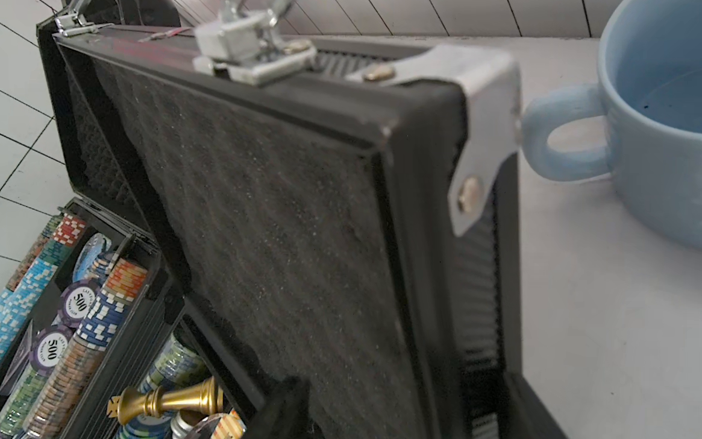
Give the depth of point (x=61, y=251) relative to the camera. -> 52.8 centimeters.
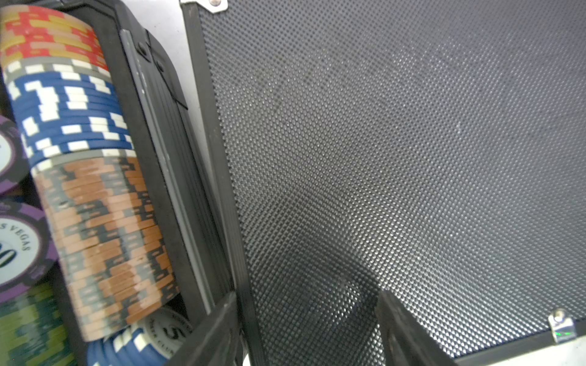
Give the depth of point (x=259, y=123) relative to the camera. -> 9.2 centimeters.
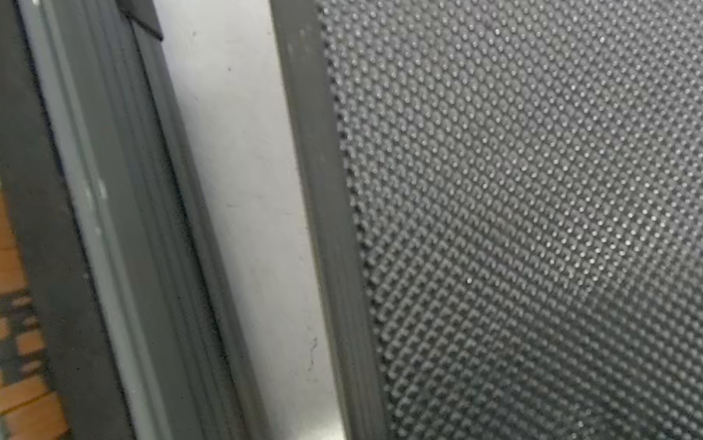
Give the depth of point (x=227, y=94) relative to the camera. -> 16.9 centimeters.
